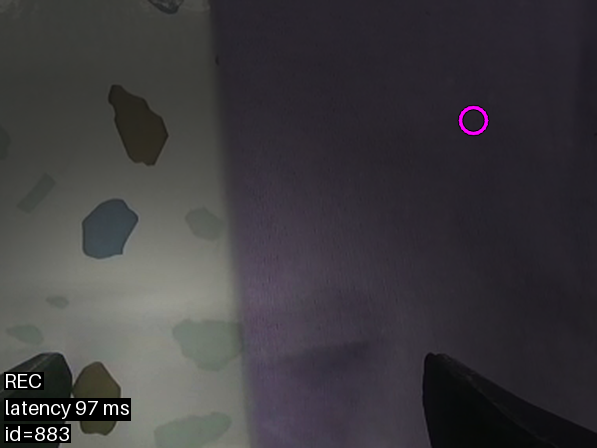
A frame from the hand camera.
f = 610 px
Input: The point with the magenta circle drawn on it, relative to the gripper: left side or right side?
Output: Right for the point with the magenta circle drawn on it.
